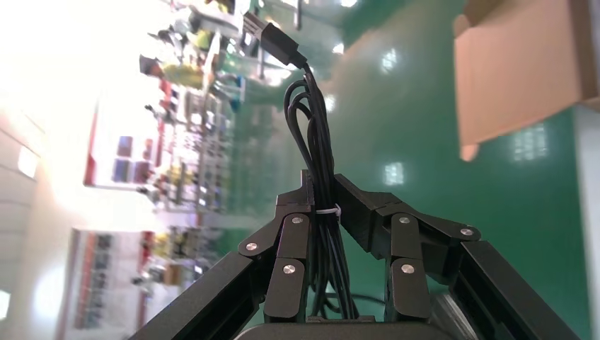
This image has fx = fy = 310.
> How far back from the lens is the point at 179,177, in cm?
about 479.5 centimetres
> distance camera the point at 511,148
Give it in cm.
about 52.0 centimetres
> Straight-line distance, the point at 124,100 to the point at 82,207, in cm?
about 176.3 centimetres
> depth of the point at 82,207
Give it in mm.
about 4616 millimetres
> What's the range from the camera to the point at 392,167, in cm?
about 79.7 centimetres
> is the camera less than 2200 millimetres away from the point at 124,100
no
